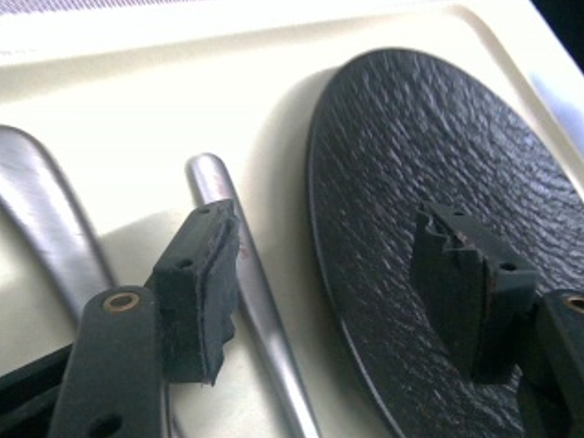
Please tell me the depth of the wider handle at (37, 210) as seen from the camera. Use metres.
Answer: 0.100 m
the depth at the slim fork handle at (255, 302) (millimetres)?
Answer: 123 mm
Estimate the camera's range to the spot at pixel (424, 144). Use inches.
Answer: 7.6 in
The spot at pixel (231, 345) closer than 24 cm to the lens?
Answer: Yes
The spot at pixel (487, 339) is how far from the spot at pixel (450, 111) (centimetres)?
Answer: 16.1 cm
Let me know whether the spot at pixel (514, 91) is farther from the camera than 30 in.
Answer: No
